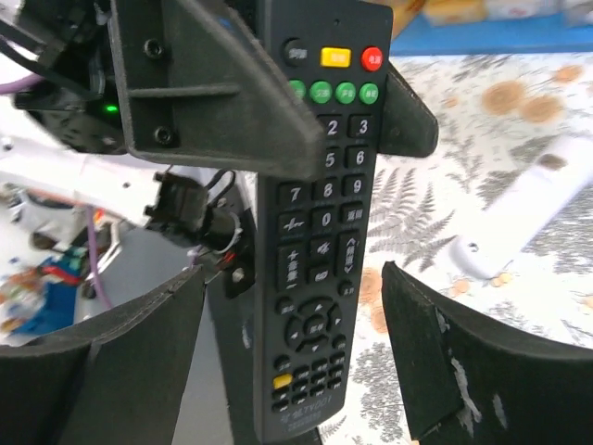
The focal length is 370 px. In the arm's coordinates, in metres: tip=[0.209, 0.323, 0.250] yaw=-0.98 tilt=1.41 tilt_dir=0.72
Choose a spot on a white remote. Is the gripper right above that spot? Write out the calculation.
White remote: at (561, 171)
Going straight down, the gripper lands at: (461, 351)
Error right in the picture ≈ 0.111 m
Error up in the picture ≈ 0.124 m
Picture right, in the arm's axes = (cos(yaw), sin(yaw)) = (cos(-0.98), sin(-0.98)) = (0.557, -0.830)
Picture up, in the arm's axes = (-sin(yaw), cos(yaw)) = (0.830, 0.557)
Move = error right × picture right + error up × picture up = 0.111 × (0.557, -0.830) + 0.124 × (0.830, 0.557) = (0.165, -0.023) m
Goal = tip + move = (0.209, 0.323) + (0.165, -0.023) = (0.374, 0.300) m
Length of the move = √(0.165² + (-0.023)²) = 0.167 m
Lined up (within 0.02 m)? 0.167 ≥ 0.02, so no
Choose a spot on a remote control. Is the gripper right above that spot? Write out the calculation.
Remote control: at (328, 45)
Going straight down, the gripper lands at: (461, 351)
Error right in the picture ≈ 0.050 m (measured in the arm's xy plane; from this camera angle, the point appears left of the landing spot)
Error up in the picture ≈ 0.050 m
Picture right, in the arm's axes = (cos(yaw), sin(yaw)) = (cos(-0.98), sin(-0.98)) = (0.557, -0.830)
Picture up, in the arm's axes = (-sin(yaw), cos(yaw)) = (0.830, 0.557)
Move = error right × picture right + error up × picture up = 0.050 × (0.557, -0.830) + 0.050 × (0.830, 0.557) = (0.069, -0.014) m
Goal = tip + move = (0.209, 0.323) + (0.069, -0.014) = (0.278, 0.309) m
Length of the move = √(0.069² + (-0.014)²) = 0.070 m
Lined up (within 0.02 m)? 0.070 ≥ 0.02, so no
